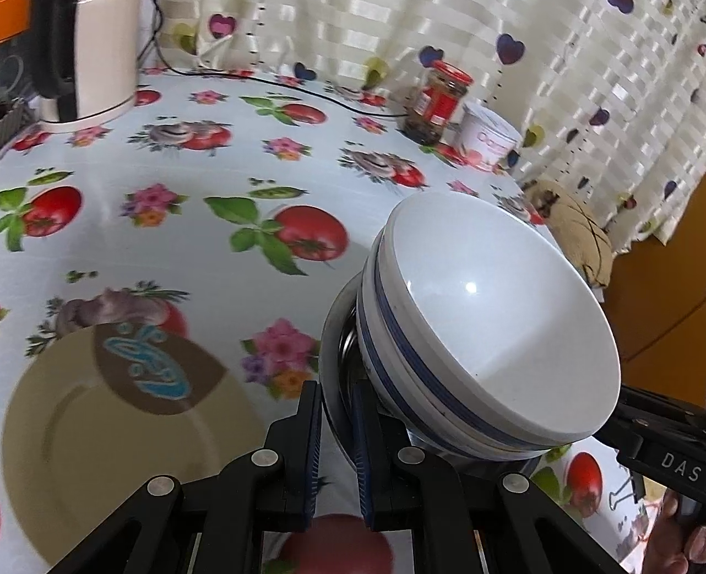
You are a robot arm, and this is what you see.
From the viewpoint of this photo, the spot at pixel column 107, row 335 is 14 centimetres away.
The spot at pixel column 489, row 210 lies at roughly 15 centimetres from the camera.
The spot at pixel column 72, row 184 sits 23 centimetres from the camera.
In camera coordinates, the spot at pixel column 373, row 123 has a depth of 49 centimetres.
The spot at pixel column 256, row 331 appears at a camera distance of 21 centimetres.
Along the camera's viewing axis, the spot at pixel column 242, row 399 is 15 centimetres out.
